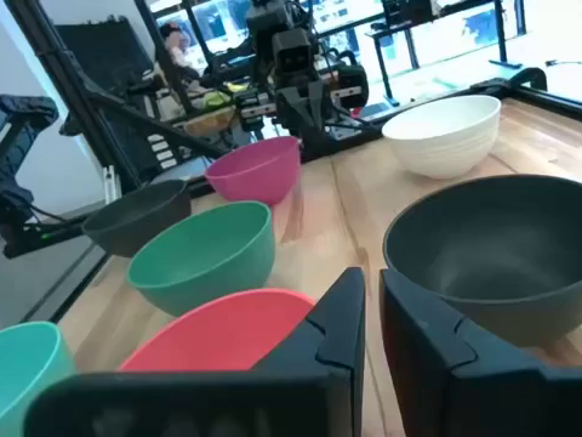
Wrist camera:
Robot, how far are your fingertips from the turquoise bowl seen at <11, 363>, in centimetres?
38.0

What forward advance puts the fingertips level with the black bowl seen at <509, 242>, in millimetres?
196

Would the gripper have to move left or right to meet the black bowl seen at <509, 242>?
right

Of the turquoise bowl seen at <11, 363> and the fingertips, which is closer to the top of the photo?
the fingertips

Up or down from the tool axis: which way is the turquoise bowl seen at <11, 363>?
down

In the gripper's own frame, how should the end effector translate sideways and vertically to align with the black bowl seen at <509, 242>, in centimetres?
right 12.4, then down 7.6

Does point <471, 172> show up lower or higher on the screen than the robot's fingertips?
higher

